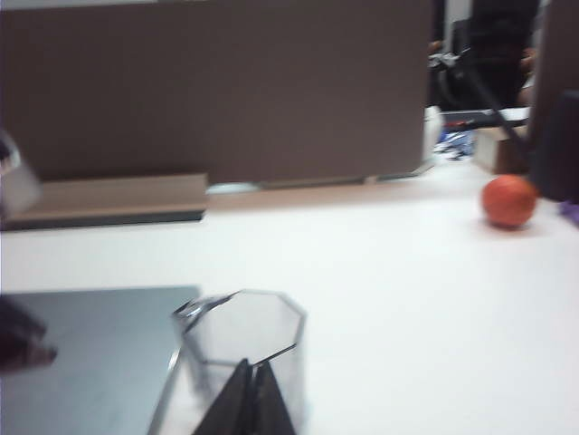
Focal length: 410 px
1. Sideways move to line up with the laptop, please. Round it.
18 cm to the left.
2. Would the hand remain short of the laptop following a 36 cm forward move along its axis? True or false?
False.
